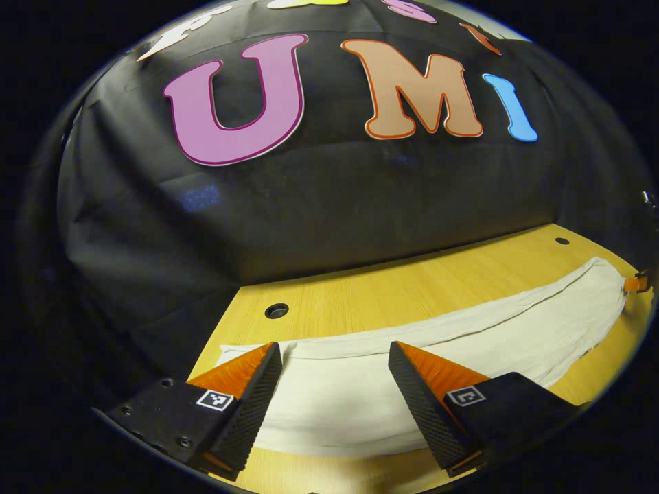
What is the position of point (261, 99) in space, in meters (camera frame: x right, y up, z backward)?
(-0.131, 0.320, -0.316)

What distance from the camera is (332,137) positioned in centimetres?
36.7

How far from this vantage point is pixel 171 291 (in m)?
0.463

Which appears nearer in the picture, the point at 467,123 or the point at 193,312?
the point at 467,123

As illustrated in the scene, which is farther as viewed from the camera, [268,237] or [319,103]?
[268,237]

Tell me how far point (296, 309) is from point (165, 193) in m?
0.411

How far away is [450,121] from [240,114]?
440 mm

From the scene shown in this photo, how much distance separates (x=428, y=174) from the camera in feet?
1.374

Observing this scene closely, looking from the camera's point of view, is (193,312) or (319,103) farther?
(193,312)

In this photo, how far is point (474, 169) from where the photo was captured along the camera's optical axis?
16.67 inches

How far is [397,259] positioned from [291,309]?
0.288 m

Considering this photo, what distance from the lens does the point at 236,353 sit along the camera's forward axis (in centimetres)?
30.3

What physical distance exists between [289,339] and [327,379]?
0.113 metres

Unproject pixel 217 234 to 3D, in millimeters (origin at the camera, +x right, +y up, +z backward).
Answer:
(-253, 32, -453)

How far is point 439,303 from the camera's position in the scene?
33.9 centimetres

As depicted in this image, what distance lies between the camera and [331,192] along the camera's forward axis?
42.5cm

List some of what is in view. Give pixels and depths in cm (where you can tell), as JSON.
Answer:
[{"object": "table", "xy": [418, 289], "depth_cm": 39.7}, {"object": "trousers", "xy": [515, 328]}]

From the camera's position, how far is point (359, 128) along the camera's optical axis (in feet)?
1.178
